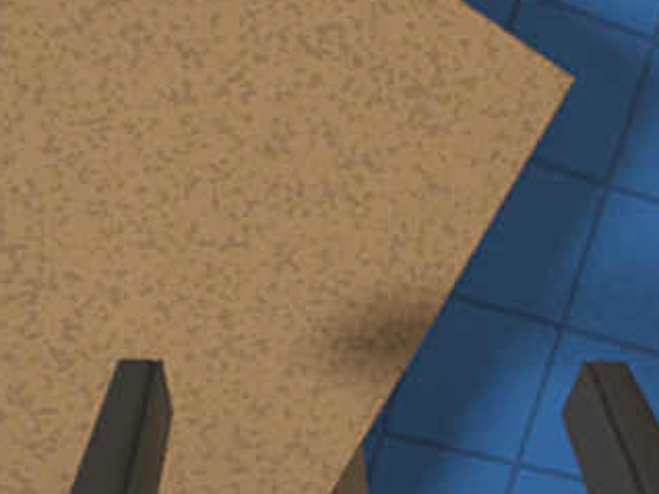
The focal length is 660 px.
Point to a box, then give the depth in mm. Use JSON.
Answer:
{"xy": [129, 193], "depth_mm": 120}

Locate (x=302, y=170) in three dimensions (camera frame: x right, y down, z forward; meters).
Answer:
(-0.005, -0.015, 0.126)

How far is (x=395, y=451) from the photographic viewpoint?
16.2 centimetres

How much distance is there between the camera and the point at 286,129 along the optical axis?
124 mm

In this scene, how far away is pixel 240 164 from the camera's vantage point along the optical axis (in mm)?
123

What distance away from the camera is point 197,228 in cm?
12.4

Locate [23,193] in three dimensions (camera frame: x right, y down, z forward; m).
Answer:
(-0.055, -0.010, 0.117)

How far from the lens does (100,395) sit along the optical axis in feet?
0.409

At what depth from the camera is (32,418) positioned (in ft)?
0.403

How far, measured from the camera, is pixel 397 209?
131 millimetres

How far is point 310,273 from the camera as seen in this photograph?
129 millimetres

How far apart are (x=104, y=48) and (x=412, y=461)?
0.117 meters

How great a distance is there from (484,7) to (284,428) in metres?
0.103
